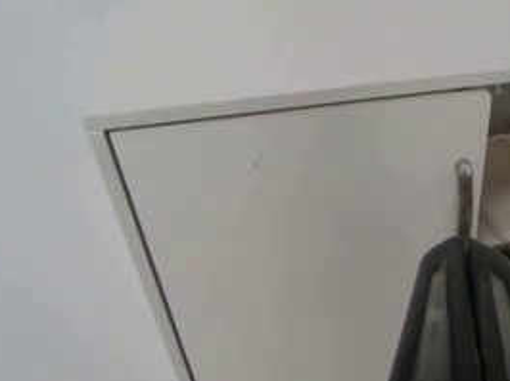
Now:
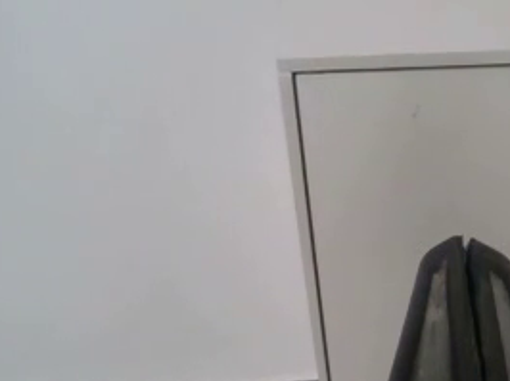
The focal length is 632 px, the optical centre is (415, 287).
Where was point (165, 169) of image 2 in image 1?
[12, 226]
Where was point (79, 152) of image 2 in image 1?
out of view
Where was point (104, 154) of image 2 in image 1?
out of view
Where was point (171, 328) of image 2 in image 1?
out of view
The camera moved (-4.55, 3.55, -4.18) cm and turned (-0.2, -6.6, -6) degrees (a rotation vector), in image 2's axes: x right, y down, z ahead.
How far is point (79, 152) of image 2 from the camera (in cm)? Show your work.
In image 1: out of view, so can't triangulate
Depth by eye ≈ 77.2 cm
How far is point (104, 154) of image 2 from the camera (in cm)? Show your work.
In image 1: out of view, so can't triangulate
Depth by eye ≈ 77.8 cm
